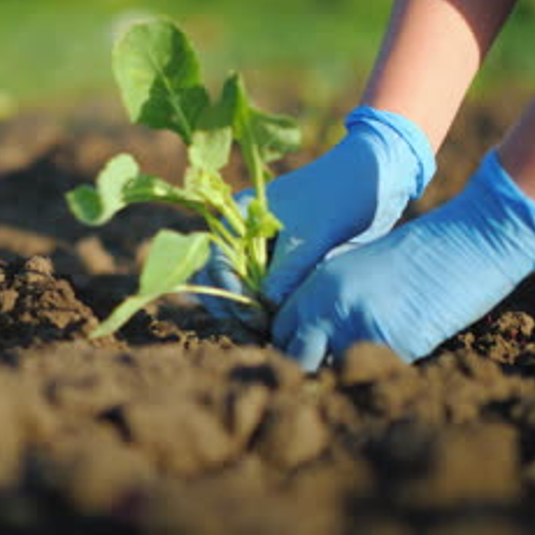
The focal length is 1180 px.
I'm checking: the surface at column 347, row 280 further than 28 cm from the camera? Yep
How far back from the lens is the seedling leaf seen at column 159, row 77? 61.9 cm
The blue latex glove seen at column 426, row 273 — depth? 61.8 cm
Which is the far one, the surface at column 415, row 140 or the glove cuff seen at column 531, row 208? The surface at column 415, row 140
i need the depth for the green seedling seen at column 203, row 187 62.9 cm
